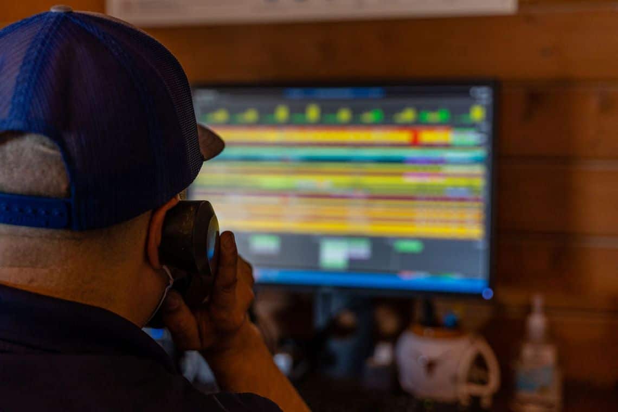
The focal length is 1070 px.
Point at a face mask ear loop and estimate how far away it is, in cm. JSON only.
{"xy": [164, 292], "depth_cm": 126.1}
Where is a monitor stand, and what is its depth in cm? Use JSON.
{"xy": [342, 332], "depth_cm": 192.8}
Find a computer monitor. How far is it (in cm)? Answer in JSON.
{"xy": [354, 182], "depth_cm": 184.3}
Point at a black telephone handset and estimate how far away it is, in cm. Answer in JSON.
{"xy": [190, 251], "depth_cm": 119.5}
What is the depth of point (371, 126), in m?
1.836
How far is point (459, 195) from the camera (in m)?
1.796
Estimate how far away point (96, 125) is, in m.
1.089
